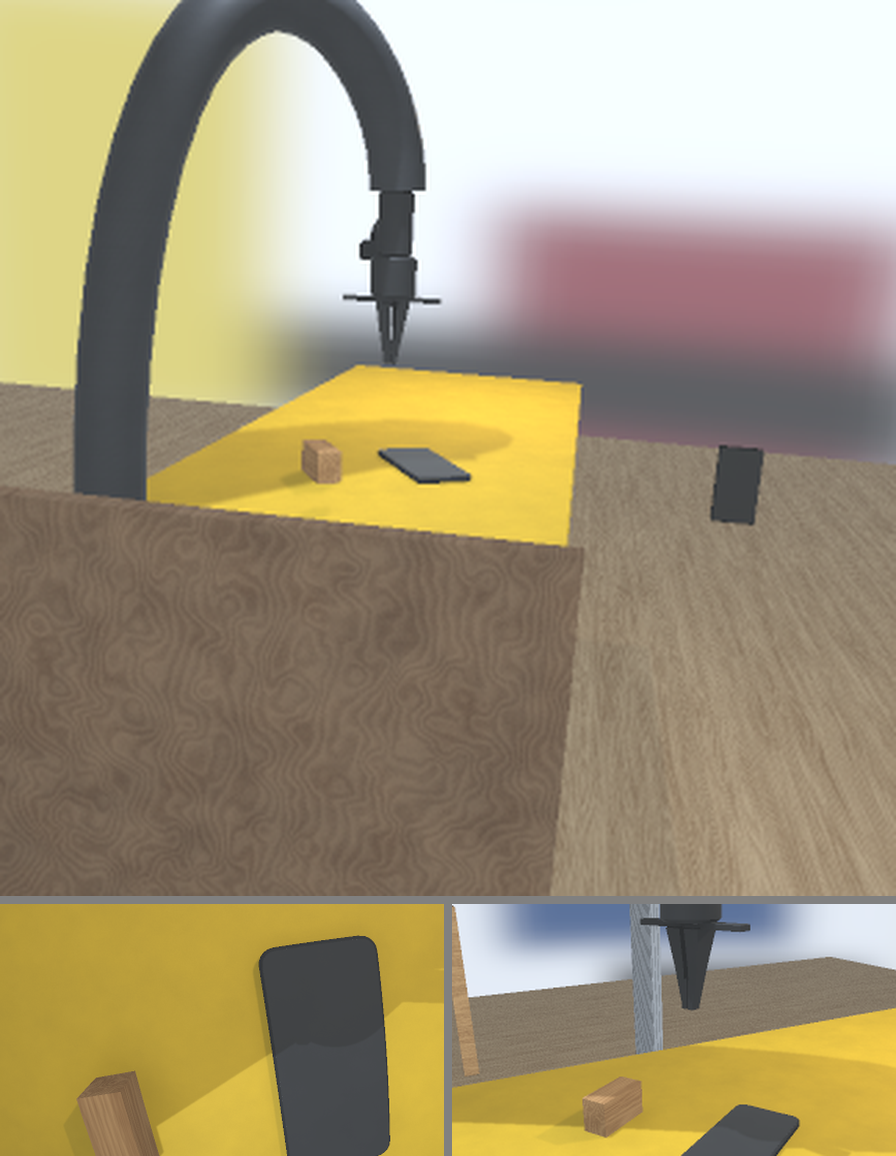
In this image, the depth of the block located at (120, 1130) is roughly 248mm.
From the viewpoint of this photo, pixel (131, 1017) is 272mm away.
The distance of the phone located at (328, 1049) from the block located at (120, 1130) is about 143mm.
